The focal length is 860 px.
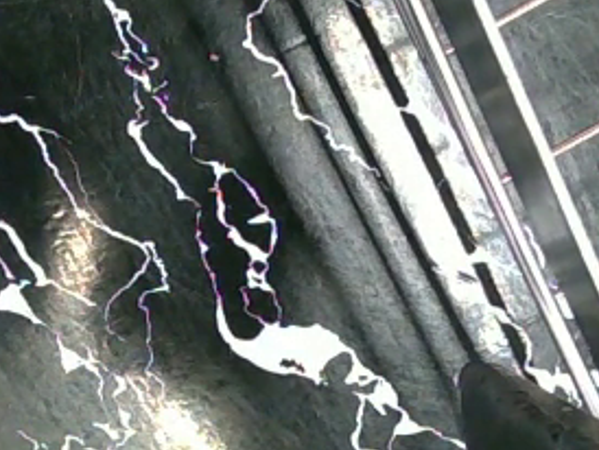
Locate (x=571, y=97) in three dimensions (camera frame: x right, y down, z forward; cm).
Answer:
(6.5, -3.1, 21.3)

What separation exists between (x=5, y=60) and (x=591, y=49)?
0.452ft

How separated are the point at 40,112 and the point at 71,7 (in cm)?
2.5

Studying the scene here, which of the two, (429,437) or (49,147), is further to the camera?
(429,437)

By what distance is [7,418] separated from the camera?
208mm

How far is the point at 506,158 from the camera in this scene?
21.4cm

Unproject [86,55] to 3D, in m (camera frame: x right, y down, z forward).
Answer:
(-0.049, -0.039, 0.194)

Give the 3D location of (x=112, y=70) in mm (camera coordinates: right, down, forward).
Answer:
(-43, -35, 196)

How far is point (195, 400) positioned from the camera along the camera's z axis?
0.703 ft

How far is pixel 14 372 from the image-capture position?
0.206 m

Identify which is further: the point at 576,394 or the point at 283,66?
the point at 576,394

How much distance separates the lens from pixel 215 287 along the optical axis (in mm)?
209

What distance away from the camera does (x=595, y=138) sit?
0.216 metres

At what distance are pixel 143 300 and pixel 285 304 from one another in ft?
0.116

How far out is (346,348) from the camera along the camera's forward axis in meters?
0.217

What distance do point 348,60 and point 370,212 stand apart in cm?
3.7

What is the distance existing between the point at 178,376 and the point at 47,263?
0.142ft

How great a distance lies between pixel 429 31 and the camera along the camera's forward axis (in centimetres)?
20.5

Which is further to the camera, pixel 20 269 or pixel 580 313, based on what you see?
pixel 580 313

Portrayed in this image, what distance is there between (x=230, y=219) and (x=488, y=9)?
0.256ft

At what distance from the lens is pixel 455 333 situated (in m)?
0.221
